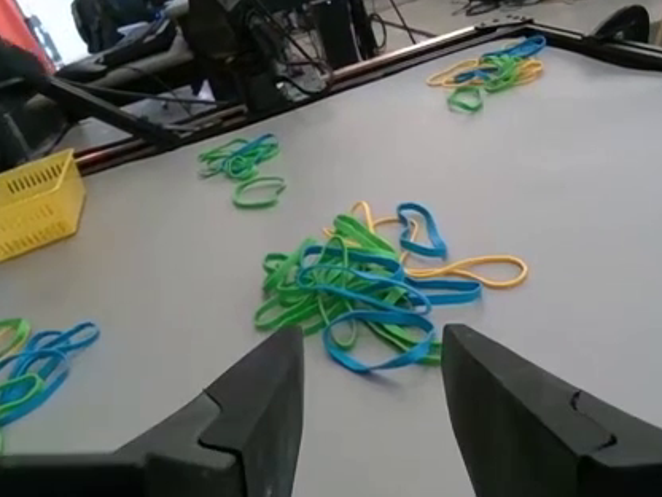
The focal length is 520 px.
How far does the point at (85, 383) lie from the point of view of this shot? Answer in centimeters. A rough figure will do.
Roughly 33 cm from the viewpoint.
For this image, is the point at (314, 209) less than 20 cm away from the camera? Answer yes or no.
no
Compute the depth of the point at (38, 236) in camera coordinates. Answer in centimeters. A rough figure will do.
About 54 cm from the camera.
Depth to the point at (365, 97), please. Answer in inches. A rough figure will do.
Looks like 27 in.
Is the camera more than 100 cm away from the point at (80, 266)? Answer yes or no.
no
